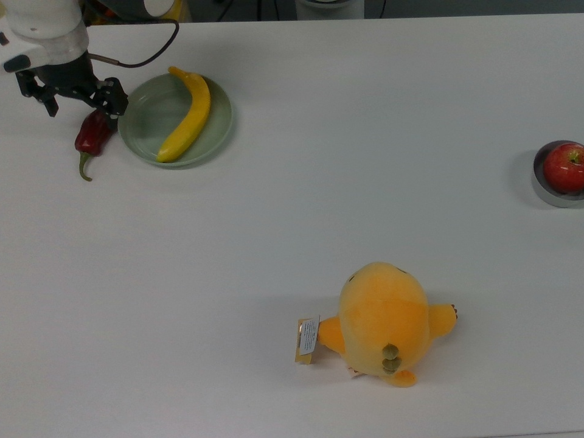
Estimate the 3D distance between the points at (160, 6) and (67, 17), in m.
0.117
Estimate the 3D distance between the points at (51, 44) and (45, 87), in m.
0.162
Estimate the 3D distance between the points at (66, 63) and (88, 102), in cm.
9.0
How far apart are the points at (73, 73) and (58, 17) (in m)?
0.103
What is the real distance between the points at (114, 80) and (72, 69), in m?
0.070
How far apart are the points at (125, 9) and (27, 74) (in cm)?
24.3
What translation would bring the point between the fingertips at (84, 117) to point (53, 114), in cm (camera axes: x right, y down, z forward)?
-4.3, -0.3, -1.3
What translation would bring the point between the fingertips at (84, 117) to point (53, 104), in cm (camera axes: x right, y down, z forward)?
-3.9, -1.7, -1.9
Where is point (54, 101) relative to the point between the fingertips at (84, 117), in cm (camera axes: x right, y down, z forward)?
-3.7, -2.3, -2.1
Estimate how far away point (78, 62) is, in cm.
75.7
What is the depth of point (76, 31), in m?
0.711
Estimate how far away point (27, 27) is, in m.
0.673
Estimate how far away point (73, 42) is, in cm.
71.7
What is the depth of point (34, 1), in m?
0.638
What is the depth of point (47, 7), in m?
0.653
